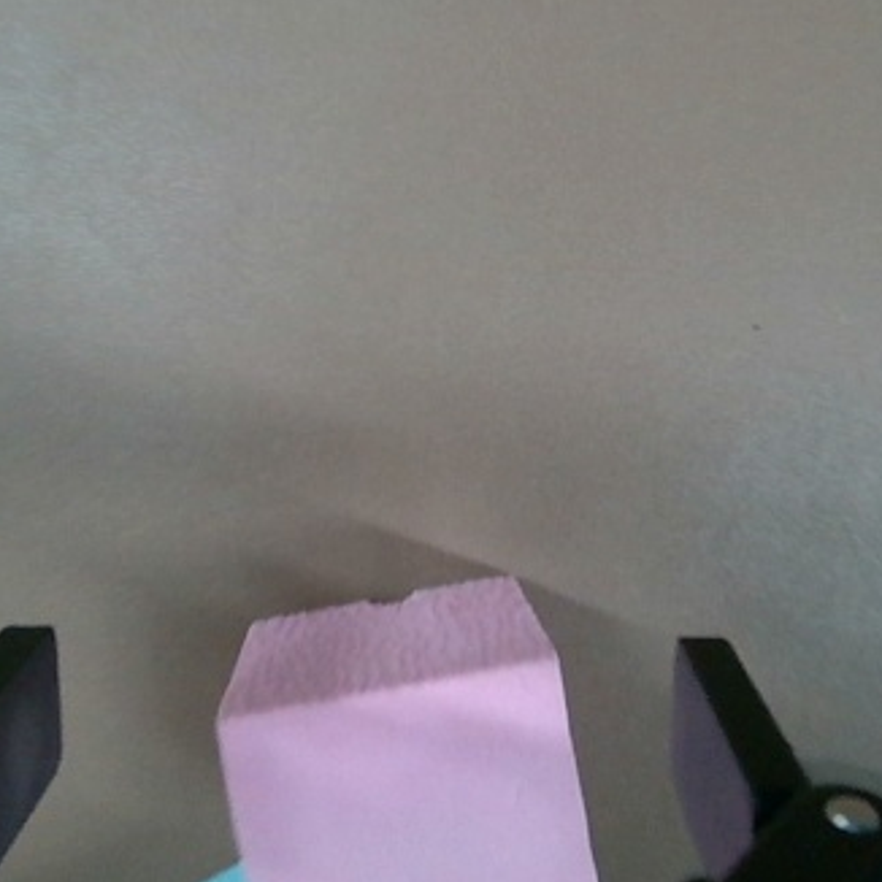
Distance, please: fingertips to the pink block at (399, 756). Answer in cm.
2.1 cm
